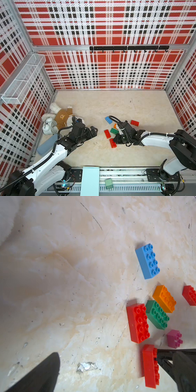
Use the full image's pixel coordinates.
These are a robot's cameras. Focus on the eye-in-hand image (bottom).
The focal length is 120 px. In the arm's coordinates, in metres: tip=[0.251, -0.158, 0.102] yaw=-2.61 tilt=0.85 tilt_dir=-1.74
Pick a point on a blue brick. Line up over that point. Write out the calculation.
Blue brick: at (147, 261)
Spot straight below the gripper: (78, 338)
Error right in the image ~ 0.129 m
Error up in the image ~ 0.130 m
Image right, in the arm's axes = (cos(yaw), sin(yaw)) = (cos(-2.61), sin(-2.61)) = (-0.862, -0.507)
Image up, in the arm's axes = (-sin(yaw), cos(yaw)) = (0.507, -0.862)
Move = error right * image right + error up * image up = 0.129 * (-0.862, -0.507) + 0.130 * (0.507, -0.862) = (-0.045, -0.177) m
Goal = tip + move = (0.251, -0.158) + (-0.045, -0.177) = (0.206, -0.335) m
Distance to move = sqrt((-0.045)**2 + (-0.177)**2) = 0.183 m
Already lined up (within 0.02 m)? 0.183 >= 0.02, so no
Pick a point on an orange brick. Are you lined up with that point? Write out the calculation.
Orange brick: at (164, 299)
Spot straight below the gripper: (78, 338)
Error right in the image ~ 0.186 m
Error up in the image ~ 0.062 m
Image right, in the arm's axes = (cos(yaw), sin(yaw)) = (cos(-2.61), sin(-2.61)) = (-0.862, -0.507)
Image up, in the arm's axes = (-sin(yaw), cos(yaw)) = (0.507, -0.862)
Move = error right * image right + error up * image up = 0.186 * (-0.862, -0.507) + 0.062 * (0.507, -0.862) = (-0.129, -0.148) m
Goal = tip + move = (0.251, -0.158) + (-0.129, -0.148) = (0.122, -0.306) m
Distance to move = sqrt((-0.129)**2 + (-0.148)**2) = 0.196 m
Lined up (within 0.02 m)? 0.196 >= 0.02, so no
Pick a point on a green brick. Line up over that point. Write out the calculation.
Green brick: at (157, 314)
Spot straight below the gripper: (78, 338)
Error right in the image ~ 0.156 m
Error up in the image ~ 0.029 m
Image right, in the arm's axes = (cos(yaw), sin(yaw)) = (cos(-2.61), sin(-2.61)) = (-0.862, -0.507)
Image up, in the arm's axes = (-sin(yaw), cos(yaw)) = (0.507, -0.862)
Move = error right * image right + error up * image up = 0.156 * (-0.862, -0.507) + 0.029 * (0.507, -0.862) = (-0.120, -0.104) m
Goal = tip + move = (0.251, -0.158) + (-0.120, -0.104) = (0.131, -0.262) m
Distance to move = sqrt((-0.120)**2 + (-0.104)**2) = 0.159 m
Already lined up (within 0.02 m)? 0.159 >= 0.02, so no
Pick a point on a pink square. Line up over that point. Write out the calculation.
Pink square: at (174, 338)
Spot straight below the gripper: (78, 338)
Error right in the image ~ 0.231 m
Error up in the image ~ -0.027 m
Image right, in the arm's axes = (cos(yaw), sin(yaw)) = (cos(-2.61), sin(-2.61)) = (-0.862, -0.507)
Image up, in the arm's axes = (-sin(yaw), cos(yaw)) = (0.507, -0.862)
Move = error right * image right + error up * image up = 0.231 * (-0.862, -0.507) + (-0.027) * (0.507, -0.862) = (-0.213, -0.094) m
Goal = tip + move = (0.251, -0.158) + (-0.213, -0.094) = (0.038, -0.252) m
Distance to move = sqrt((-0.213)**2 + (-0.094)**2) = 0.233 m
Already lined up (within 0.02 m)? 0.233 >= 0.02, so no
